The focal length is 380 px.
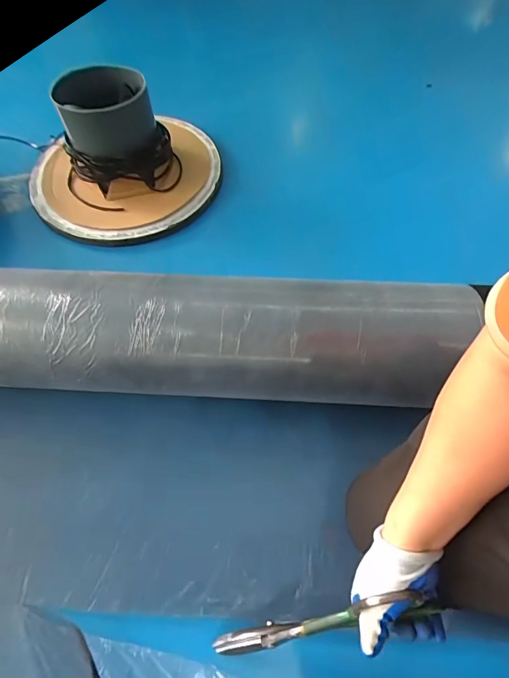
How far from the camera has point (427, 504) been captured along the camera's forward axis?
37.0 centimetres

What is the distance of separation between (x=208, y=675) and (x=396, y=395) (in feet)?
1.53

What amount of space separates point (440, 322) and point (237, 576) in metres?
0.49

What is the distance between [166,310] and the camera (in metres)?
0.57

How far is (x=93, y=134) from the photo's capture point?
790 millimetres

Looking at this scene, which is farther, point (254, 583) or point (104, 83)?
point (104, 83)

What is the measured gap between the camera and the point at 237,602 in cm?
54.9

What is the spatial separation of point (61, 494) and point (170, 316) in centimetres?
34.3

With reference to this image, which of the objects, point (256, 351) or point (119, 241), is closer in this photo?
point (256, 351)

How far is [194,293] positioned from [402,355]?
0.34 m

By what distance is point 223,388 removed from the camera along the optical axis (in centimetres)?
62.2

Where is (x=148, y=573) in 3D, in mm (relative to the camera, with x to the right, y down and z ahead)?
(-157, 347, 565)

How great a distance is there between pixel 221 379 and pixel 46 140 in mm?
891

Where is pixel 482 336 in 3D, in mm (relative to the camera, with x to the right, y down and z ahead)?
(203, -2, 341)

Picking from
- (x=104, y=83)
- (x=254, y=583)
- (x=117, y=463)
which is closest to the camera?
(x=254, y=583)

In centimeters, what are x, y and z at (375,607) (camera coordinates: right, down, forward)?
(12.4, 27.5, 39.2)

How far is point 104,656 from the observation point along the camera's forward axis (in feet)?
1.70

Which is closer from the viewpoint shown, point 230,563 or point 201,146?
point 230,563

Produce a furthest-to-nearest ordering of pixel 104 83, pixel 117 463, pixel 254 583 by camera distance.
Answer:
pixel 104 83, pixel 117 463, pixel 254 583

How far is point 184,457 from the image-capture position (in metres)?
0.64

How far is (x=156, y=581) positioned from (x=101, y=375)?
1.034 feet

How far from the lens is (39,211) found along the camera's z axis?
0.89 m

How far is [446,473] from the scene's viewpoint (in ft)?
1.18
